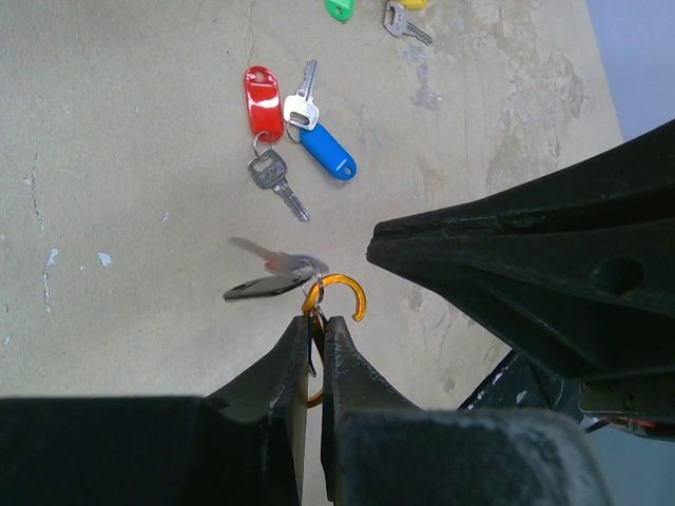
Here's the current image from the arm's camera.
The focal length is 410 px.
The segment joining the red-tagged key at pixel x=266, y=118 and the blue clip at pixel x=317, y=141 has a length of 3.8 centimeters.
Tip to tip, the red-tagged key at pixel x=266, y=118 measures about 4.8 centimeters.
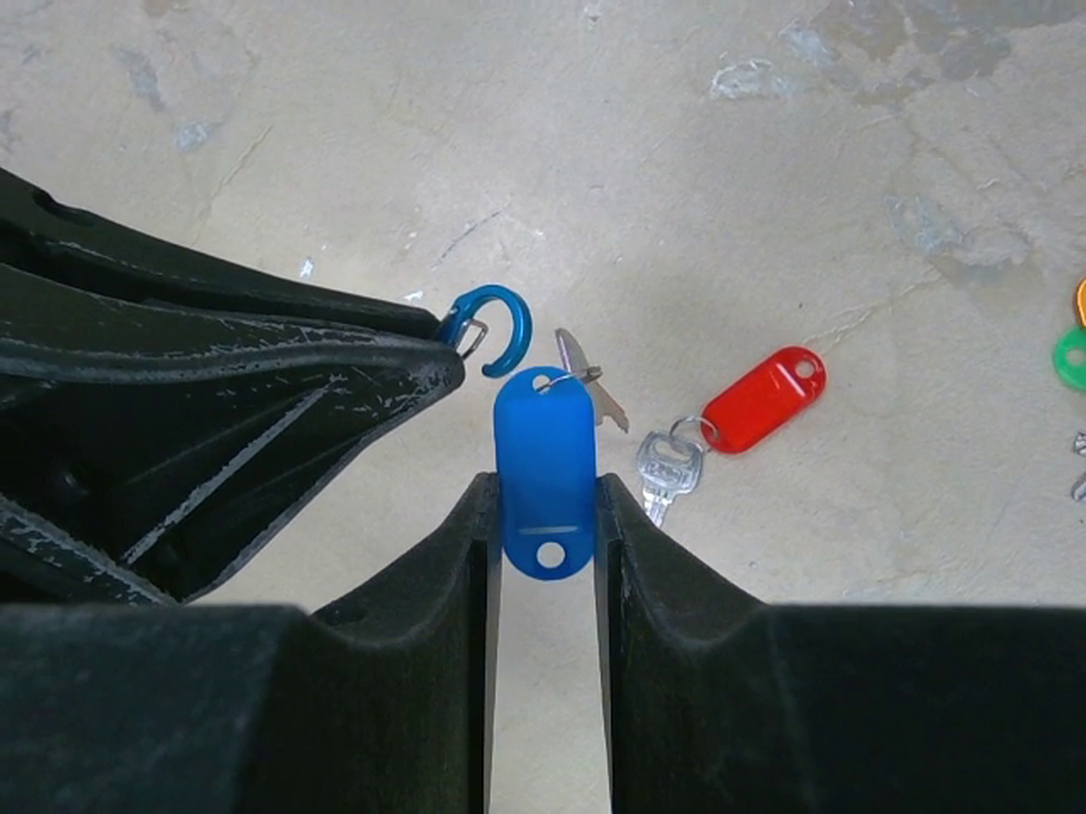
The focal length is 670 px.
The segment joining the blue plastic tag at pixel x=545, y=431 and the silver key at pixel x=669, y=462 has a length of 11.9 centimeters.
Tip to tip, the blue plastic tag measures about 4.7 centimeters.
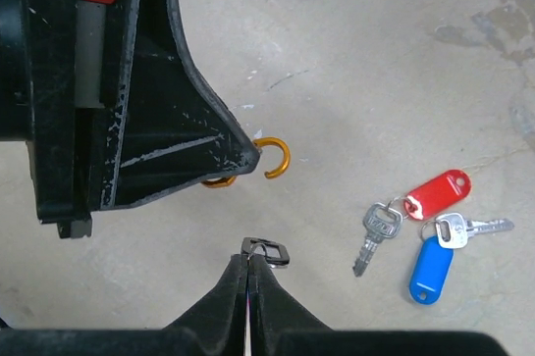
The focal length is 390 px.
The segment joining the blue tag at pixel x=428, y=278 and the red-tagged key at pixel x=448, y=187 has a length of 6.4 centimeters.
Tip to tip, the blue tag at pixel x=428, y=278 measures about 4.2 centimeters.
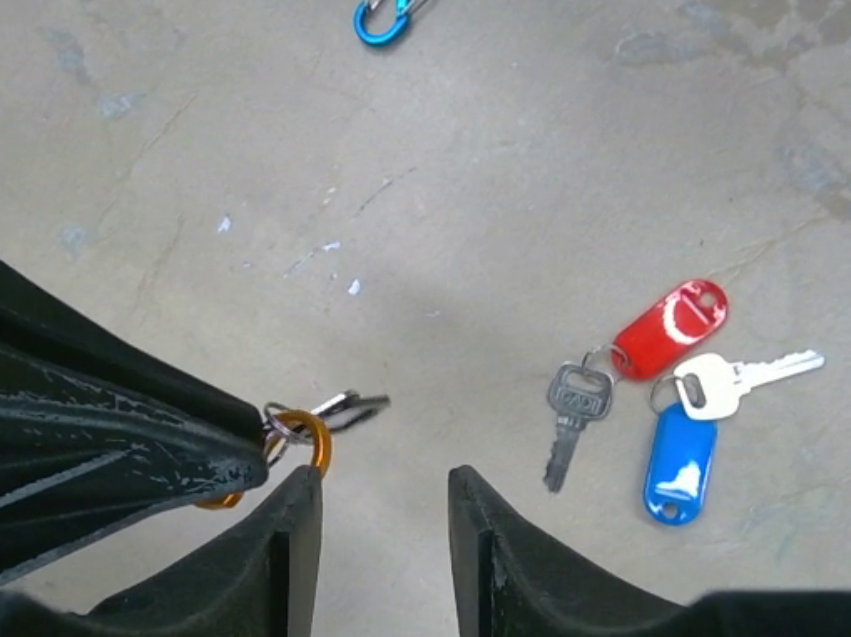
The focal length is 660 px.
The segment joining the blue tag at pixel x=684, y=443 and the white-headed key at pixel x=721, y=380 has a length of 2.8 centimeters.
